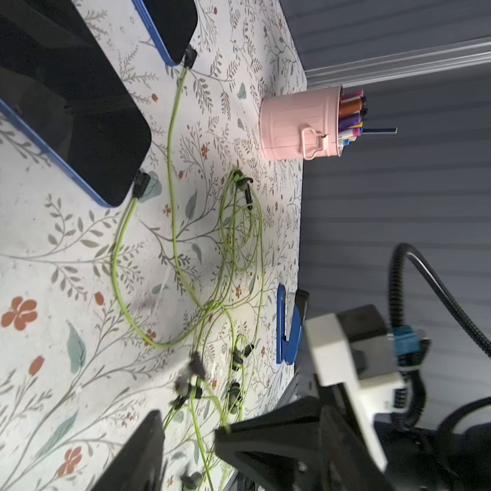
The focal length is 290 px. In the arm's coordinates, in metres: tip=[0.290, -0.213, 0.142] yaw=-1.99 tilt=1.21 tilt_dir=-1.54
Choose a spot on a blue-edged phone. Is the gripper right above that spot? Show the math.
Blue-edged phone: pixel (169, 38)
Where the gripper would land: (6, 363)
Error right in the image ~ 0.114 m
Error up in the image ~ 0.208 m
Image right, in the arm's axes = (cos(yaw), sin(yaw)) = (cos(-1.99), sin(-1.99)) = (-0.407, -0.913)
Image up, in the arm's axes = (-sin(yaw), cos(yaw)) = (0.913, -0.407)
Move = error right * image right + error up * image up = 0.114 * (-0.407, -0.913) + 0.208 * (0.913, -0.407) = (0.144, -0.189) m
Target = tip + move = (0.290, -0.213) + (0.144, -0.189) = (0.434, -0.402) m
Length of the move = sqrt(0.144**2 + (-0.189)**2) = 0.238 m
Lined up (within 0.02 m)? 0.238 >= 0.02, so no
